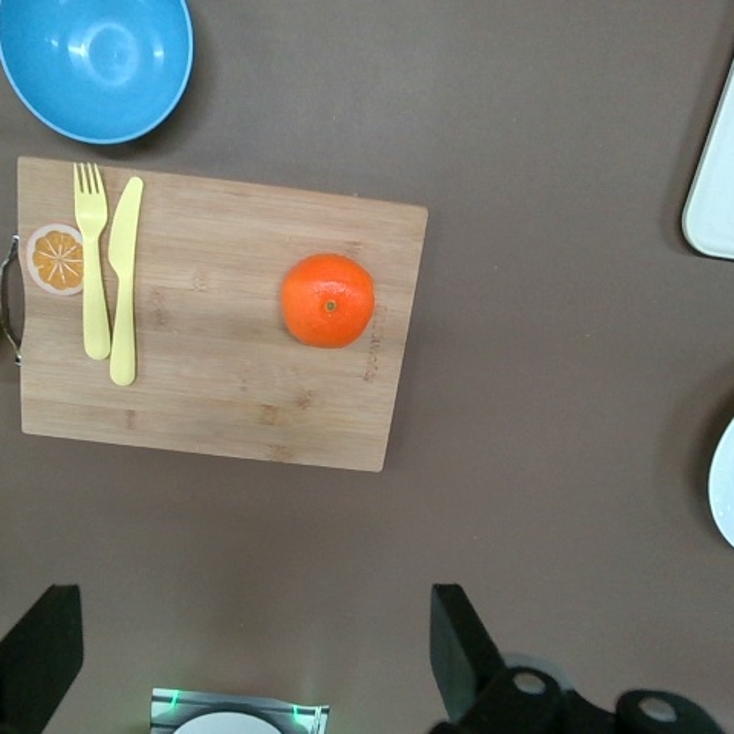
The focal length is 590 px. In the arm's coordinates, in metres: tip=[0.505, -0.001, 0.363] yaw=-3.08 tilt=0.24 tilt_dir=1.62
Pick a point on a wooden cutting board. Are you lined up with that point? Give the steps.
Wooden cutting board: pixel (227, 386)
Going straight down, the gripper lands at: (282, 319)
Offset right in the picture ≈ -0.050 m
Offset up in the picture ≈ -0.066 m
Picture right, in the arm's axes = (cos(yaw), sin(yaw)) = (cos(-3.08), sin(-3.08)) = (-0.998, -0.062)
Picture up, in the arm's axes = (-sin(yaw), cos(yaw)) = (0.062, -0.998)
Move = offset right × picture right + offset up × picture up = -0.050 × (-0.998, -0.062) + (-0.066) × (0.062, -0.998) = (0.046, 0.069) m
New position = tip + move = (0.505, -0.001) + (0.046, 0.069) = (0.551, 0.068) m
Length of the move = √(0.046² + 0.069²) = 0.083 m
Lined up (within 0.02 m)? 0.083 ≥ 0.02, so no
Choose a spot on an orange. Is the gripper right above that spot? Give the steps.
Orange: pixel (326, 291)
Going straight down, the gripper lands at: (282, 319)
Offset right in the picture ≈ 0.035 m
Offset up in the picture ≈ 0.027 m
Picture right, in the arm's axes = (cos(yaw), sin(yaw)) = (cos(-3.08), sin(-3.08)) = (-0.998, -0.062)
Picture up, in the arm's axes = (-sin(yaw), cos(yaw)) = (0.062, -0.998)
Move = offset right × picture right + offset up × picture up = 0.035 × (-0.998, -0.062) + 0.027 × (0.062, -0.998) = (-0.033, -0.029) m
New position = tip + move = (0.505, -0.001) + (-0.033, -0.029) = (0.472, -0.030) m
Length of the move = √((-0.033)² + (-0.029)²) = 0.044 m
Lined up (within 0.02 m)? 0.044 ≥ 0.02, so no
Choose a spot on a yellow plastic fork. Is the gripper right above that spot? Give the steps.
Yellow plastic fork: pixel (87, 184)
Going straight down, the gripper lands at: (282, 319)
Offset right in the picture ≈ -0.151 m
Offset up in the picture ≈ 0.105 m
Picture right, in the arm's axes = (cos(yaw), sin(yaw)) = (cos(-3.08), sin(-3.08)) = (-0.998, -0.062)
Picture up, in the arm's axes = (-sin(yaw), cos(yaw)) = (0.062, -0.998)
Move = offset right × picture right + offset up × picture up = -0.151 × (-0.998, -0.062) + 0.105 × (0.062, -0.998) = (0.157, -0.095) m
New position = tip + move = (0.505, -0.001) + (0.157, -0.095) = (0.662, -0.096) m
Length of the move = √(0.157² + (-0.095)²) = 0.184 m
Lined up (within 0.02 m)? 0.184 ≥ 0.02, so no
